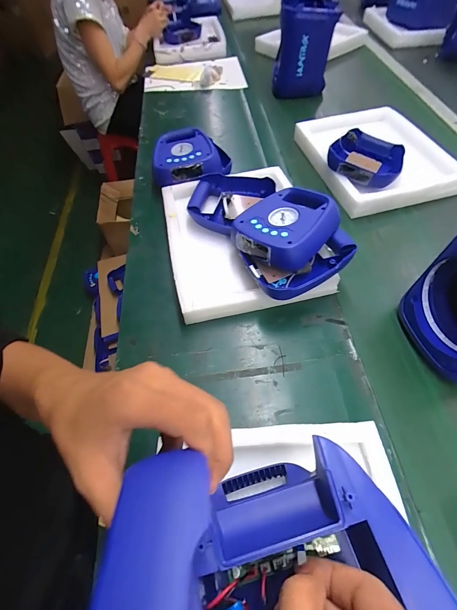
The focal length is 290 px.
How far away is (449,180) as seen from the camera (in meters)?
0.671

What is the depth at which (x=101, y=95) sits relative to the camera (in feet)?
4.230

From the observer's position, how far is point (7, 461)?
26.4 centimetres

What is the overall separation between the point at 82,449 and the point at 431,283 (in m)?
0.508

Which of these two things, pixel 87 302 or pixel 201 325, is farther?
pixel 87 302

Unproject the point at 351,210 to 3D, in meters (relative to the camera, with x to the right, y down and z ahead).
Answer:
(0.274, -0.211, 0.650)

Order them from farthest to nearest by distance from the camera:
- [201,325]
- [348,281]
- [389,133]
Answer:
[389,133]
[348,281]
[201,325]

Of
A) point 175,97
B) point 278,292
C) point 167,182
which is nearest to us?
point 278,292

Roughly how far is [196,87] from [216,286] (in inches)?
34.88

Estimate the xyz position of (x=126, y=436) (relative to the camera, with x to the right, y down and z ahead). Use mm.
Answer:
(-66, 85, 189)

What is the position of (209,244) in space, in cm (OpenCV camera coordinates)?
(-4.0, -12.6, 60.8)

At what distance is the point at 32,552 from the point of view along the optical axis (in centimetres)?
26.3

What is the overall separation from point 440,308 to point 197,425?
453mm

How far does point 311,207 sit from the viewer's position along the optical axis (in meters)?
0.518

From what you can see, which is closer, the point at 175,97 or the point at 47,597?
the point at 47,597

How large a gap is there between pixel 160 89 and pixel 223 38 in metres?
0.294

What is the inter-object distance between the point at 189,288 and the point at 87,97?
1.262 meters

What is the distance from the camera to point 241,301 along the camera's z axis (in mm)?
492

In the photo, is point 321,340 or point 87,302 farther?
point 87,302

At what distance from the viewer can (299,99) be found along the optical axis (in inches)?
39.82

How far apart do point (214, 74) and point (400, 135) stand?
2.321 ft

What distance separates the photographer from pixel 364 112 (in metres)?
0.848

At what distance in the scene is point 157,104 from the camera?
0.969 m
